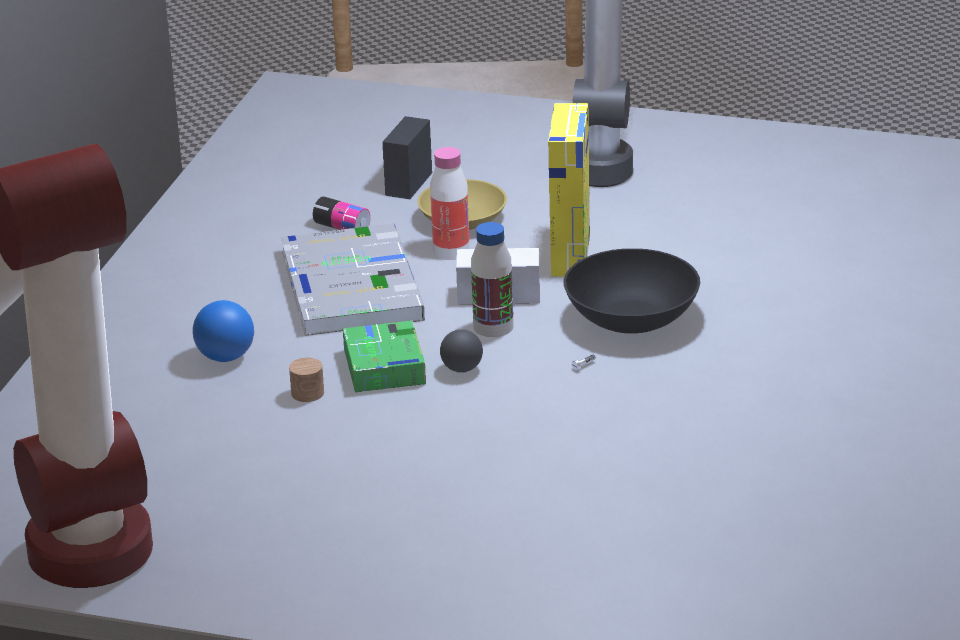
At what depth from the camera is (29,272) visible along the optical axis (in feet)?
7.920

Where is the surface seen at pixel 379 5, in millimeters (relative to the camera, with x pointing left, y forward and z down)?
(216, 5805, -678)

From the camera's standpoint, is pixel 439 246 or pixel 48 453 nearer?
pixel 48 453

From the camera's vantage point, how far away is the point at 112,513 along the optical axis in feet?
8.450

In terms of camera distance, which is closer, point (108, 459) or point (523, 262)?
point (108, 459)

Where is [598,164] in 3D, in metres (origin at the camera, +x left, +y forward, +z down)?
(-0.142, 3.230, -0.186)

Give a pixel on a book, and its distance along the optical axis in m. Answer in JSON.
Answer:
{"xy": [351, 279], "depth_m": 3.033}

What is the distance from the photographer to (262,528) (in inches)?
104.38

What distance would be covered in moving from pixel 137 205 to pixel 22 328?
35.7 centimetres

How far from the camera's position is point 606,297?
3.006 meters

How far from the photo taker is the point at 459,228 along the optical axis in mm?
3087

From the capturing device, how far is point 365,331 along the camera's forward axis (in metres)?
2.918

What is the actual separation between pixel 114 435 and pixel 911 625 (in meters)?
0.767

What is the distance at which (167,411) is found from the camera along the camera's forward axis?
2.843 metres

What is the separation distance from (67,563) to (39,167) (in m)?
0.409

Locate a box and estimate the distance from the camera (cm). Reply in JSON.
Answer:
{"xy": [407, 157], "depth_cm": 320.8}

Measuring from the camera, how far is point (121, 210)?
2387 millimetres

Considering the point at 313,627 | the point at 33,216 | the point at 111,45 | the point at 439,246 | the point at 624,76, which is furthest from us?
the point at 624,76

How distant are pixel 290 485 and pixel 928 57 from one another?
3.071 metres
